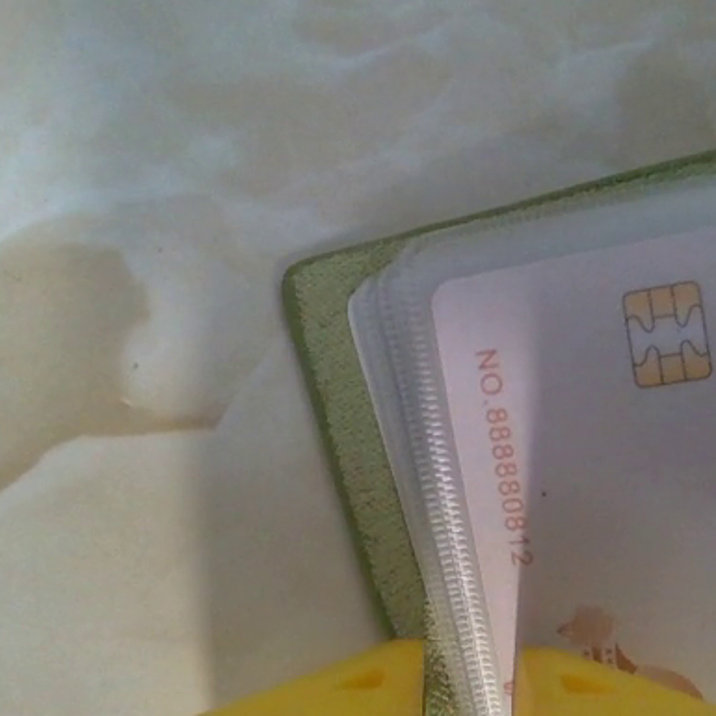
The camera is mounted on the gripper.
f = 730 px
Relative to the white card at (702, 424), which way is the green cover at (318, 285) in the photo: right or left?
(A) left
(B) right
A

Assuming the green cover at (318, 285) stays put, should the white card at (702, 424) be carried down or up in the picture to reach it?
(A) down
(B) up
B

